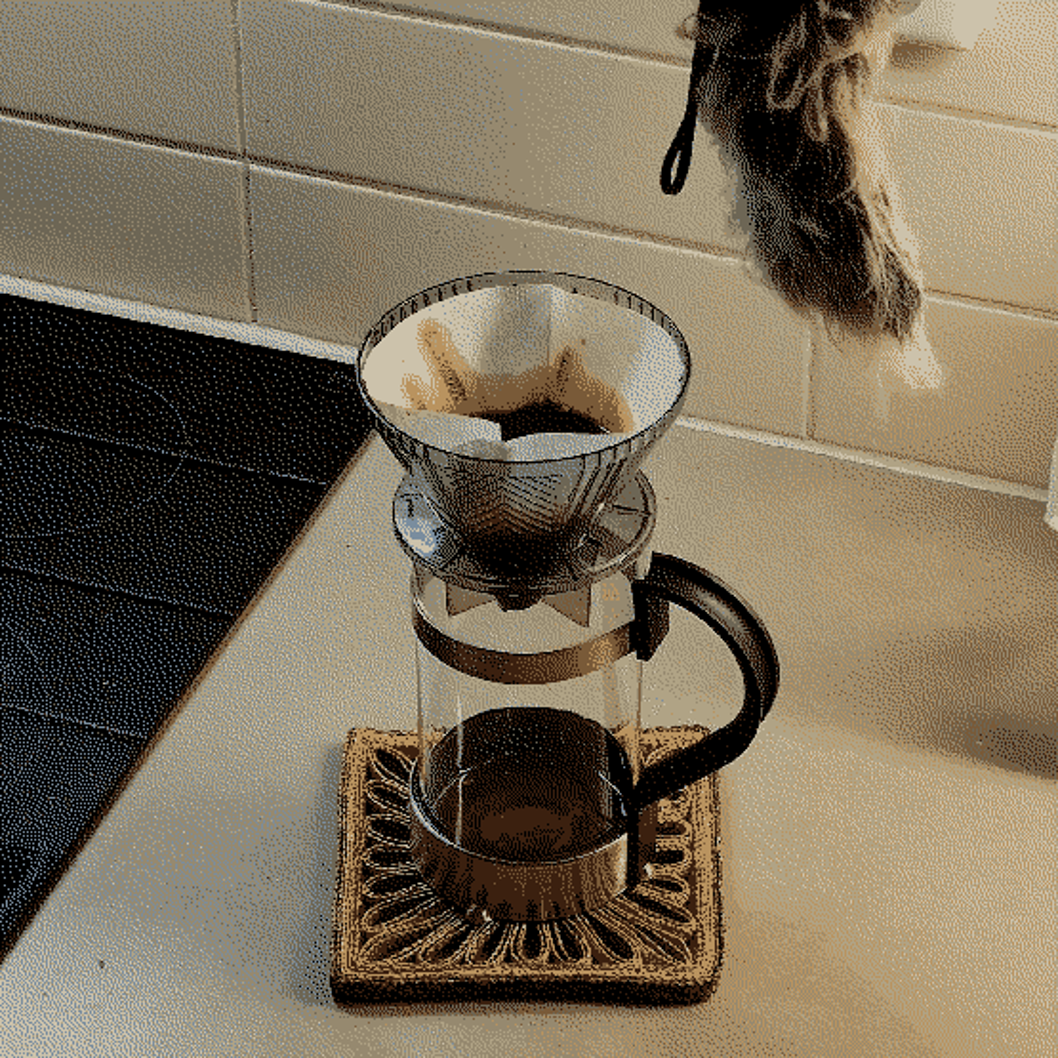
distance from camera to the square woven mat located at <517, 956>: 100.2cm
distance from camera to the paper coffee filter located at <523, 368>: 98.7cm
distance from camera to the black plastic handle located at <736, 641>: 94.5cm
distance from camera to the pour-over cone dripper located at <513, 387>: 98.9cm
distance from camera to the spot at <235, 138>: 139.2cm
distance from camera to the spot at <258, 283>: 144.7cm
